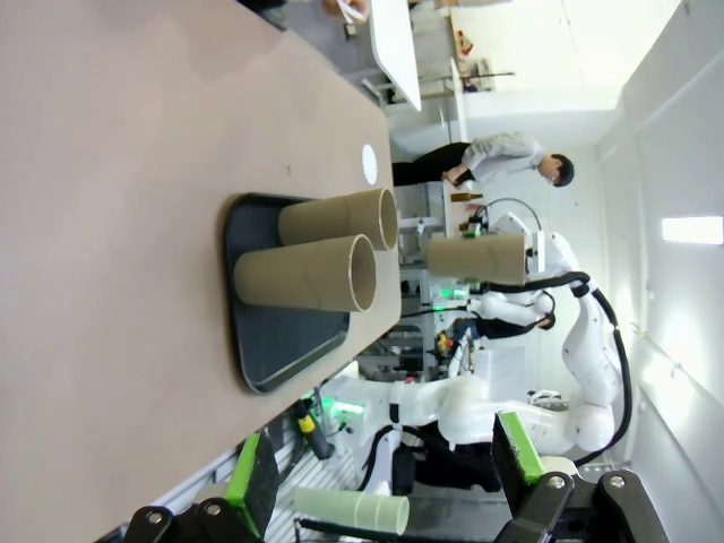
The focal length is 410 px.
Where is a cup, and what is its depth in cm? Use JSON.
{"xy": [368, 214], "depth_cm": 51.7}
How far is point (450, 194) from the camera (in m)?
2.368
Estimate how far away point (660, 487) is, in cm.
272.9
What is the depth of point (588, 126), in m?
3.586
